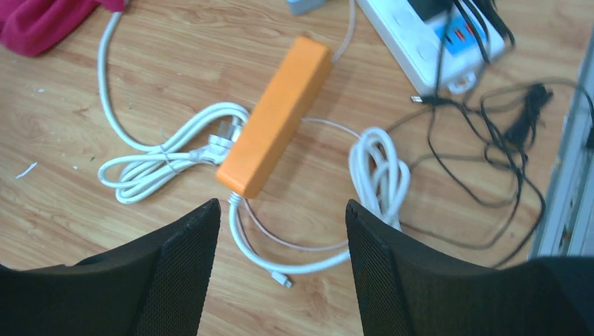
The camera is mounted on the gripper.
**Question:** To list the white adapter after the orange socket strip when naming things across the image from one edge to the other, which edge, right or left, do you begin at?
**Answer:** left

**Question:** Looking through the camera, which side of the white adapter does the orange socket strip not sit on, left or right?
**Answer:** right

